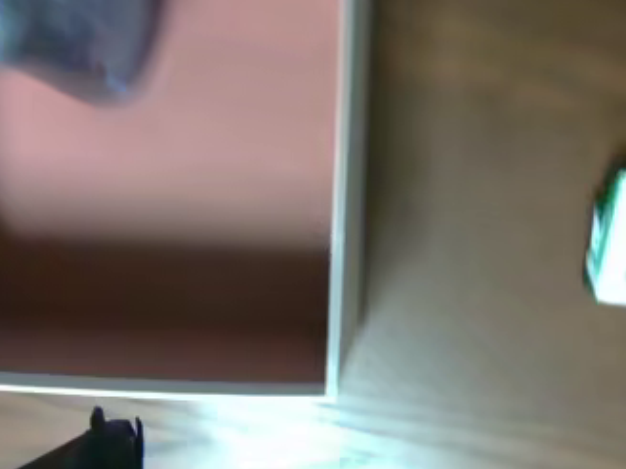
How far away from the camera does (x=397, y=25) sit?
27.9 cm

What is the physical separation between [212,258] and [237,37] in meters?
0.101

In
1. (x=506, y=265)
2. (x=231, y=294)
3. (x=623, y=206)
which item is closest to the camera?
(x=623, y=206)

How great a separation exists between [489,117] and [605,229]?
0.073 meters

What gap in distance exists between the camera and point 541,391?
279 mm

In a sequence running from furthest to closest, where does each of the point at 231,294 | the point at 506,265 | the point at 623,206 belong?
the point at 231,294 > the point at 506,265 > the point at 623,206

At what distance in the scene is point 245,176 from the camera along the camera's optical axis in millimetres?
293

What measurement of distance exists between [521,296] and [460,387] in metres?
0.052

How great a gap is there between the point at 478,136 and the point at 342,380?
0.429 ft

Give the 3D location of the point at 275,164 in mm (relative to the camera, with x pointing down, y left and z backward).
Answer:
(-32, 16, -291)

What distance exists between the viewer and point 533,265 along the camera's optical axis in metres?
0.276

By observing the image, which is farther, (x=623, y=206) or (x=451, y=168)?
(x=451, y=168)

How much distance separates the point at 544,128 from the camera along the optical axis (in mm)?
270

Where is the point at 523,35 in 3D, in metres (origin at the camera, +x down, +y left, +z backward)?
(-0.090, -0.095, -0.269)

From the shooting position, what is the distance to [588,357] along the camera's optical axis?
0.274m

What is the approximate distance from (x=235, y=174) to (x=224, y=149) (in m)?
0.012

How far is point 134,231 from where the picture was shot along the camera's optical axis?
0.304m

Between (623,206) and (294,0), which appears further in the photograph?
(294,0)

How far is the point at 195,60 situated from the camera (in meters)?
0.293

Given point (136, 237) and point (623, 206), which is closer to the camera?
point (623, 206)

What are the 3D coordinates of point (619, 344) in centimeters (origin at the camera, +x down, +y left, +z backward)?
(5.2, -14.4, -27.1)

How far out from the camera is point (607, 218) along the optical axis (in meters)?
0.246

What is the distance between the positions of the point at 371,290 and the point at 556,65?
134 mm
